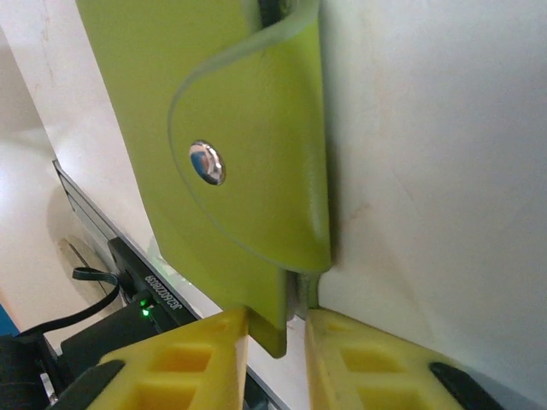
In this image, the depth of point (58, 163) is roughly 0.420 m.
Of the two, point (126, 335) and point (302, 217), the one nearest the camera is point (302, 217).
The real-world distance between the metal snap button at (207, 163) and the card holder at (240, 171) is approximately 0.010 m.
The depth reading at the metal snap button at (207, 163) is 0.074 m.
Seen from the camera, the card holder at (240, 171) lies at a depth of 0.068 m.
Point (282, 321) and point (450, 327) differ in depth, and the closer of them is point (450, 327).
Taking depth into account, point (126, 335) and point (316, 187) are 0.193 m apart.
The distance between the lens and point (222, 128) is 0.065 m.
